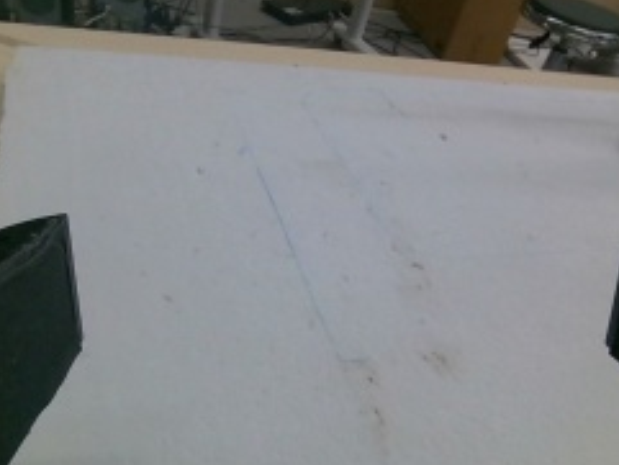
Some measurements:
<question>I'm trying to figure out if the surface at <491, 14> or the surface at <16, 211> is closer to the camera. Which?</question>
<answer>The surface at <16, 211> is closer.</answer>
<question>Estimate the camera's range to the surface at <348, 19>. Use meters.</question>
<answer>About 2.22 metres from the camera.</answer>
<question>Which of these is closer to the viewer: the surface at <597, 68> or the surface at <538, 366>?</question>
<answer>The surface at <538, 366>.</answer>
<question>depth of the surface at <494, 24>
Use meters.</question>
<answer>The surface at <494, 24> sits about 2.25 metres away.</answer>
